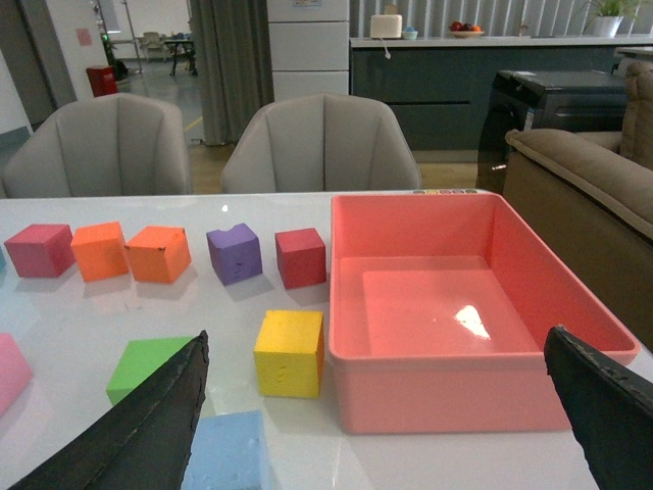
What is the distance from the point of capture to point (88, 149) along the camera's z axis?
107.3 cm

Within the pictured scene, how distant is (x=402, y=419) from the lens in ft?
1.165

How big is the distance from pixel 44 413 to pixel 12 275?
0.326 metres

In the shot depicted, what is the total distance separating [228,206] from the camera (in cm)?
82.9

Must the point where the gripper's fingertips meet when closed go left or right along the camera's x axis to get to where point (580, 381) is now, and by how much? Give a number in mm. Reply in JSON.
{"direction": "right", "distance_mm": 46}

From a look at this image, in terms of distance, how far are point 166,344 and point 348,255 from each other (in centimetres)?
31.8

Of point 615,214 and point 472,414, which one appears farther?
point 615,214

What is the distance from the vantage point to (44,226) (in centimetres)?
62.8

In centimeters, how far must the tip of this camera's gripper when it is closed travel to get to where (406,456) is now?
30.4

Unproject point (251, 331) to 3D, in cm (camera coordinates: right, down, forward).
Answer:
(-9.3, 10.0, 49.8)

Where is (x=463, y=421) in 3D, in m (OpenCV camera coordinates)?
(0.121, 0.151, 0.357)

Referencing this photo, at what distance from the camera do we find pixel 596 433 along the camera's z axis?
83 mm

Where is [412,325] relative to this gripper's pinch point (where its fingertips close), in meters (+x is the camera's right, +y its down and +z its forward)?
(0.097, 0.070, 0.398)

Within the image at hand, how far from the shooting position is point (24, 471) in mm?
348

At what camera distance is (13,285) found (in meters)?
0.594

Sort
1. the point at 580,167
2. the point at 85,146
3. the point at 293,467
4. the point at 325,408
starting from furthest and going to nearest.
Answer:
1. the point at 580,167
2. the point at 85,146
3. the point at 325,408
4. the point at 293,467

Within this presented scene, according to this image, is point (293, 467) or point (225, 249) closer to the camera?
point (293, 467)

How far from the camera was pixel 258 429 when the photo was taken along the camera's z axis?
0.305 metres

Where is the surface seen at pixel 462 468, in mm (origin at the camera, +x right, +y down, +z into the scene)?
(115, 185, 342)

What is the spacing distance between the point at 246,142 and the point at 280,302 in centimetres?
56.7

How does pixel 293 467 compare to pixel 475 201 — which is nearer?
pixel 293 467

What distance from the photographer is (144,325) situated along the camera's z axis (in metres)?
0.511

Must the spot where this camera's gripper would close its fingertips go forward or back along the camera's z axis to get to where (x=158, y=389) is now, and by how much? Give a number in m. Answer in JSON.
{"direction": "back", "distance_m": 0.022}

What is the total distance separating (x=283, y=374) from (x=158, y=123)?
84.4 centimetres

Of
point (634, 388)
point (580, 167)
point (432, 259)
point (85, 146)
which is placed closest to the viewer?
point (634, 388)

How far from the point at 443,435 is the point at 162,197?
74.7 centimetres

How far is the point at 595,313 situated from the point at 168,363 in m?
0.389
